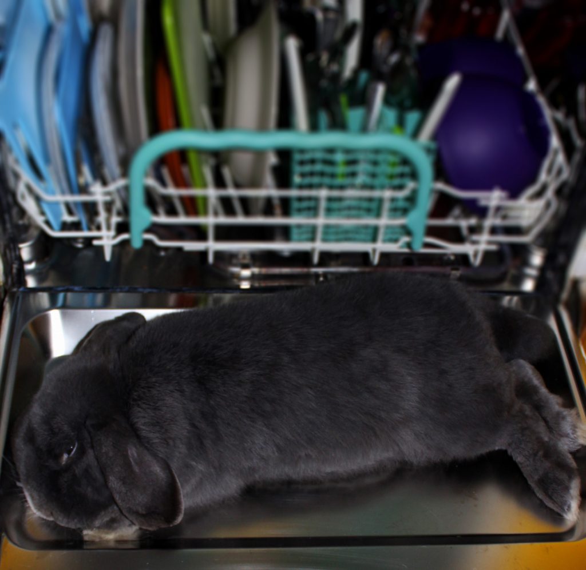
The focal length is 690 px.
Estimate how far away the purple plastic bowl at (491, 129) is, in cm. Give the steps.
Opposite edges: (489, 76), (489, 190)
Physical size ~ 16.9 cm
Size in pixels = 190 - 76 = 114 px
Distance from the camera = focal length * physical size / size in pixels = 690 * 16.9 / 114 = 102.3 cm
